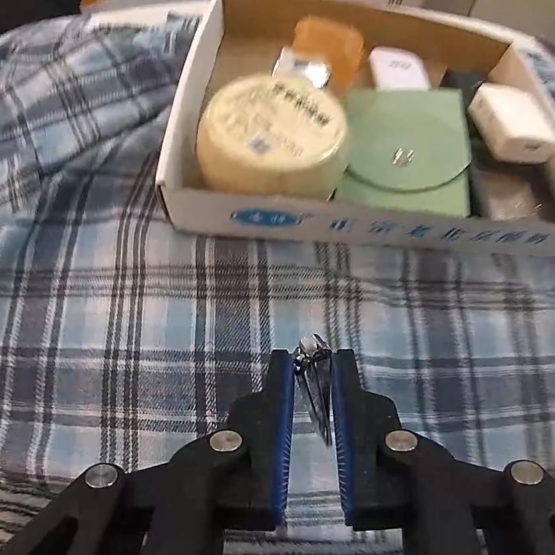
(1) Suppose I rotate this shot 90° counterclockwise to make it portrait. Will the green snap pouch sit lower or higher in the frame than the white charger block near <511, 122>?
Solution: lower
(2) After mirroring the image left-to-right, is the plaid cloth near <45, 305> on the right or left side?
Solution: right
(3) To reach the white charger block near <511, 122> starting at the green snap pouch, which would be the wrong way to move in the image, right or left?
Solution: left
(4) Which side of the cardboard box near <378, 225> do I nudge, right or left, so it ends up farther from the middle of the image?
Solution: left
